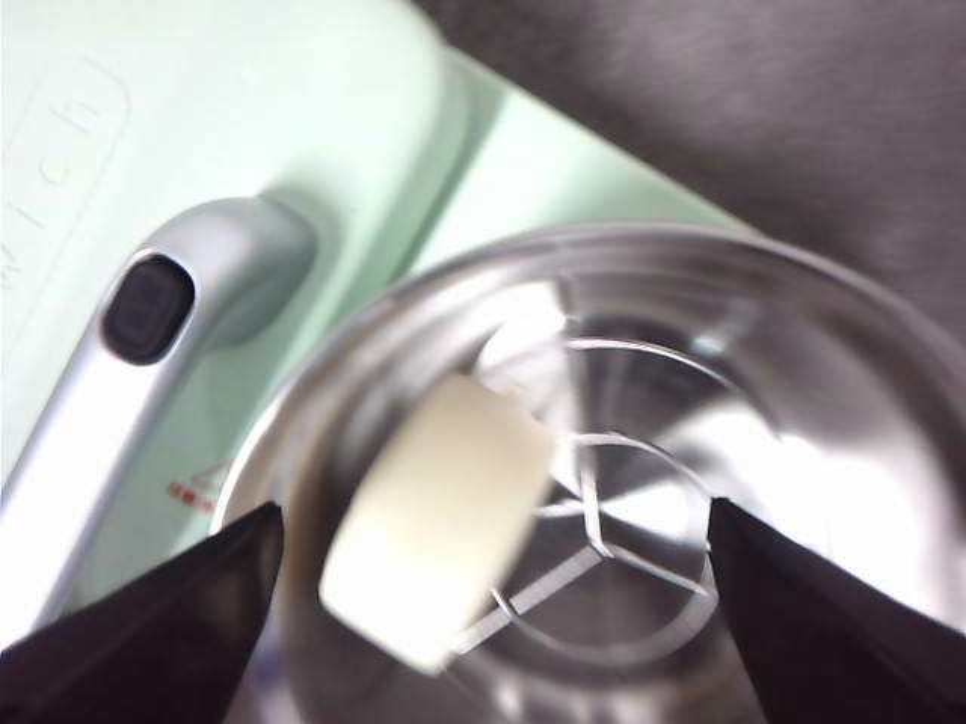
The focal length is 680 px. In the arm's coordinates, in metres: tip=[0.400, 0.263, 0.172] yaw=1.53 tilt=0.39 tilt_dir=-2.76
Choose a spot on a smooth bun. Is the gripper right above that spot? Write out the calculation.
Smooth bun: pixel (433, 521)
Spot straight below the gripper: (509, 509)
Gap right in the image ~ -0.014 m
Gap up in the image ~ -0.002 m
Image right, in the arm's axes = (cos(yaw), sin(yaw)) = (cos(1.53), sin(1.53)) = (0.041, 0.999)
Image up, in the arm's axes = (-sin(yaw), cos(yaw)) = (-0.999, 0.041)
Move = gap right * image right + gap up * image up = -0.014 * (0.041, 0.999) + (-0.002) * (-0.999, 0.041) = (0.001, -0.014) m
Target = tip + move = (0.400, 0.263) + (0.001, -0.014) = (0.401, 0.249) m
Distance to move = sqrt(0.001**2 + (-0.014)**2) = 0.014 m
Lined up (within 0.02 m)? 0.014 < 0.02, so yes
